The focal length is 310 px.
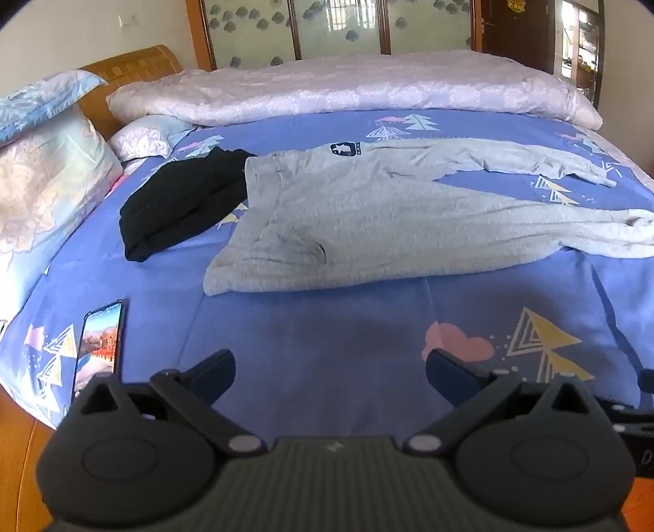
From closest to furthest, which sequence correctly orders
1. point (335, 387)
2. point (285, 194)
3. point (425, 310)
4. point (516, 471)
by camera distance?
point (516, 471) → point (335, 387) → point (425, 310) → point (285, 194)

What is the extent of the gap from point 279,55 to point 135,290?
209.3 centimetres

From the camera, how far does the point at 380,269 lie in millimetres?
321

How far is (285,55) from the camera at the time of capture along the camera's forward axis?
1691 mm

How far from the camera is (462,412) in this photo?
6.9 centimetres

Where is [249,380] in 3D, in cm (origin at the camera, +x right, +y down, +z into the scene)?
(-7.4, 8.6, 24.7)

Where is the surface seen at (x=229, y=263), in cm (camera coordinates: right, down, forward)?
(-12.3, -2.0, 34.2)

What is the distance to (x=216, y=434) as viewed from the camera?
0.199ft

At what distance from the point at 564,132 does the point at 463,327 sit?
855mm

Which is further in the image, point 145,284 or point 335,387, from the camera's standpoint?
point 145,284

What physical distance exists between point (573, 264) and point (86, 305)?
670mm

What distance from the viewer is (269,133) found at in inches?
28.33

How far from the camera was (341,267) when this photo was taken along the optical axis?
32.7 centimetres

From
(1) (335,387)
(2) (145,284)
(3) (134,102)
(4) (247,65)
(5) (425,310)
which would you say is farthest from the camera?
(4) (247,65)

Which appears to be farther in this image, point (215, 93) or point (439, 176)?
point (215, 93)

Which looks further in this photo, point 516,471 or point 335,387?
point 335,387

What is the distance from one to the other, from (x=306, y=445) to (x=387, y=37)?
2265mm

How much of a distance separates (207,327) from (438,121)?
2.426 ft

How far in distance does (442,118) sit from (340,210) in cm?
53.8

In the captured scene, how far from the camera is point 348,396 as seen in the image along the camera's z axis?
0.228 meters

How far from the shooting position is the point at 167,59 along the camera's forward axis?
3.930ft

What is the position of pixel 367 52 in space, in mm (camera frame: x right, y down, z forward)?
(224, -1569, 1649)

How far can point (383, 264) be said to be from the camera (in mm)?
326
